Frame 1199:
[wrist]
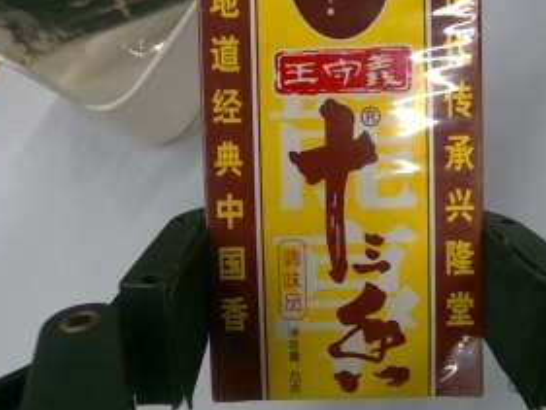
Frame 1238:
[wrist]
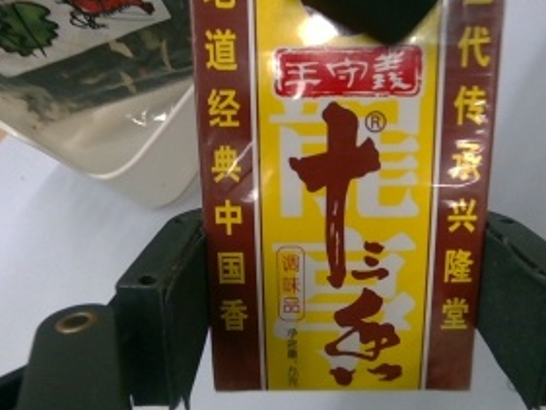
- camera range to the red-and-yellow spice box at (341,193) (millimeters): 79
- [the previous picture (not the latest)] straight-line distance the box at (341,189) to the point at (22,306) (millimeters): 240
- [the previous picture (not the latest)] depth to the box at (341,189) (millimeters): 80
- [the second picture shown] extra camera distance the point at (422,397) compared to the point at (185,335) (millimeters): 94
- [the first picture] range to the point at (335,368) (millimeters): 82
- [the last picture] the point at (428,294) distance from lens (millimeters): 80
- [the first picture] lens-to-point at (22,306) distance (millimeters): 250
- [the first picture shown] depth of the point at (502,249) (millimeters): 73
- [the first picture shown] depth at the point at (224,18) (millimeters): 80
